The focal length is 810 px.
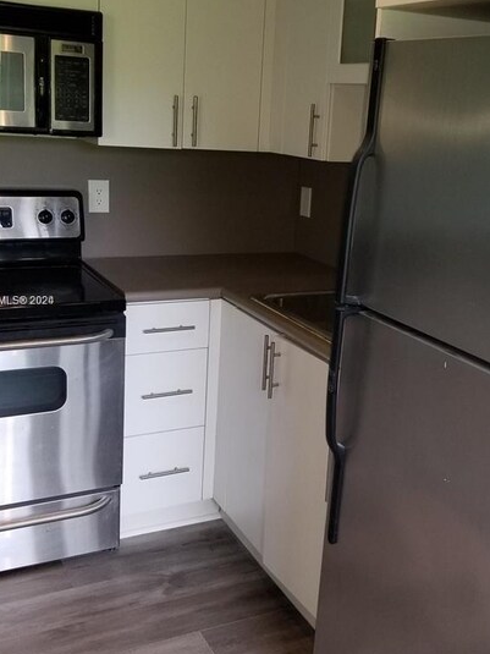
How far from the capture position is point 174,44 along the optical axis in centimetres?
274

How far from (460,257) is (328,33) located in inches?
56.4

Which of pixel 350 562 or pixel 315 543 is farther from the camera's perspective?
pixel 315 543

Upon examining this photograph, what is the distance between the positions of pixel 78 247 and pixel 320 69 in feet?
3.45

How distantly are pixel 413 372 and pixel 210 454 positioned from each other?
147cm

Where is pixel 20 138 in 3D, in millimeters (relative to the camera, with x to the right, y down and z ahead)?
(-792, -665, 2872)

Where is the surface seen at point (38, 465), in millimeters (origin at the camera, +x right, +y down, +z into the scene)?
(-634, 424, 2535)

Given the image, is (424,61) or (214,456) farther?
(214,456)

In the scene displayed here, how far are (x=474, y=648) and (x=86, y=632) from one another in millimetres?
1336

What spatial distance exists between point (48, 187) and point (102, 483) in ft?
3.53

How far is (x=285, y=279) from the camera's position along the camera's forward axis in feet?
9.43

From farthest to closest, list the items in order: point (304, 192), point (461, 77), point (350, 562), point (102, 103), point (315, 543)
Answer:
point (304, 192) > point (102, 103) > point (315, 543) > point (350, 562) > point (461, 77)

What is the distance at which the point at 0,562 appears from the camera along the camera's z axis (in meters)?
2.58

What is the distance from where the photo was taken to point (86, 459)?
102 inches

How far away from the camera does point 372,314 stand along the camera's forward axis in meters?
1.62

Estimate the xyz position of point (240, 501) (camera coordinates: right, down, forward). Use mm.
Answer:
(-15, 579, 2702)

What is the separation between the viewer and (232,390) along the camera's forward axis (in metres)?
2.69

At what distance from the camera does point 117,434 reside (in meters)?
2.63

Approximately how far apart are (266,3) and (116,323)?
128 centimetres

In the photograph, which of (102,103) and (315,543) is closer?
(315,543)

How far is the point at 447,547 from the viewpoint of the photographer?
1.47m

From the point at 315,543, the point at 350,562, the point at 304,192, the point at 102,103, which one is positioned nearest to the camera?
the point at 350,562

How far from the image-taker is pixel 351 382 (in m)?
1.71
